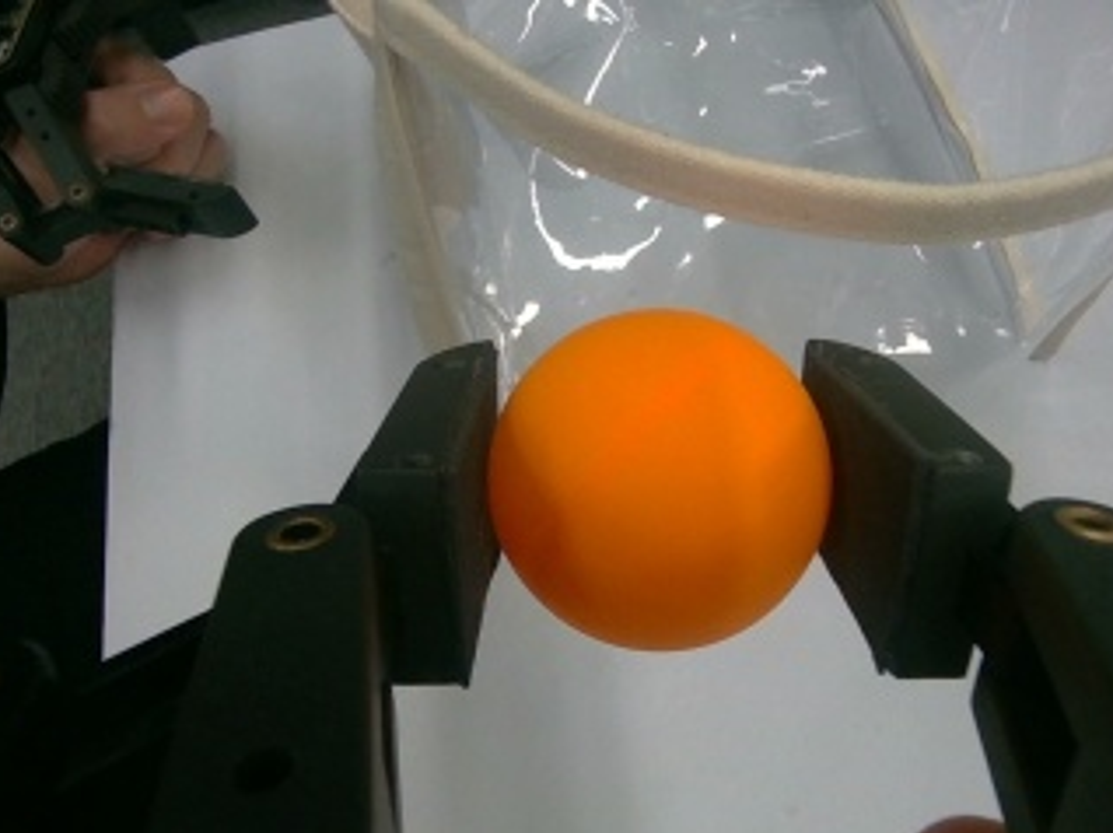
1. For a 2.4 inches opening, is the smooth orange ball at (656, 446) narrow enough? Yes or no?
yes
